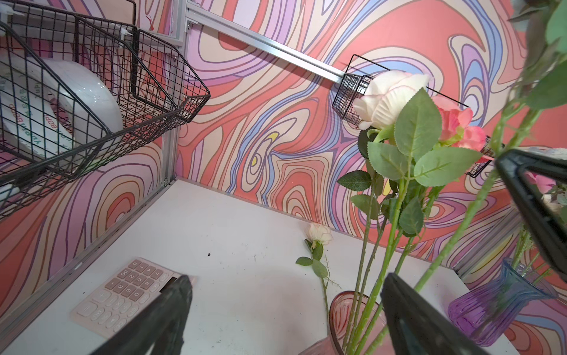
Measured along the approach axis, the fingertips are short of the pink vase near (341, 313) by 9.1 cm.
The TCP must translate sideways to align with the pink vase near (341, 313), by 7.4 cm right.
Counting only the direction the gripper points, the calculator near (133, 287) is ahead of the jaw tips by 17.4 cm.
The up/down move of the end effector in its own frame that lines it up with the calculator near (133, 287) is 24.1 cm down.
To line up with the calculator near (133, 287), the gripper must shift left.
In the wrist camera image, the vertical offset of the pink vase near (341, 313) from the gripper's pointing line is 17.7 cm down.
